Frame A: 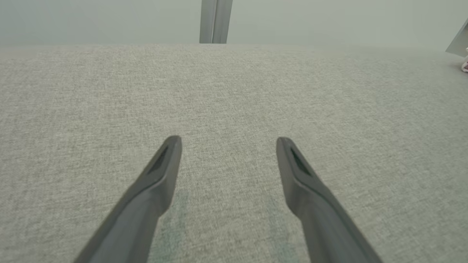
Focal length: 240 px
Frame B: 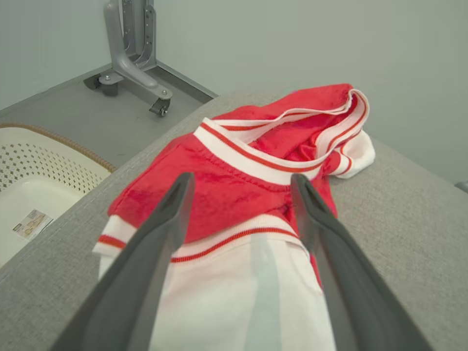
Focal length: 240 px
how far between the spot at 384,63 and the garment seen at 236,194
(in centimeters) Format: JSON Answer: {"estimate_cm": 52.3}
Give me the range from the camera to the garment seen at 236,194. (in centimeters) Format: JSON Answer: {"estimate_cm": 15.9}
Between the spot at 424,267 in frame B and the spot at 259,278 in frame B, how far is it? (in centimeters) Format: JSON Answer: {"estimate_cm": 18.2}
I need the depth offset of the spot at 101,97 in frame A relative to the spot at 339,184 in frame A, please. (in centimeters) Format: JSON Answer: {"estimate_cm": 2.7}
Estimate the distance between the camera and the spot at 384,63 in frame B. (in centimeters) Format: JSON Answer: {"estimate_cm": 48.9}
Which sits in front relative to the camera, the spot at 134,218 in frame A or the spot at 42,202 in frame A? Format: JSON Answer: {"estimate": "spot at 134,218 in frame A"}
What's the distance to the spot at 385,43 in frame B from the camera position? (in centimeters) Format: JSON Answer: {"estimate_cm": 46.9}
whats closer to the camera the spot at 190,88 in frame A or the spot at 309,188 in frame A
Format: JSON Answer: {"estimate": "spot at 309,188 in frame A"}
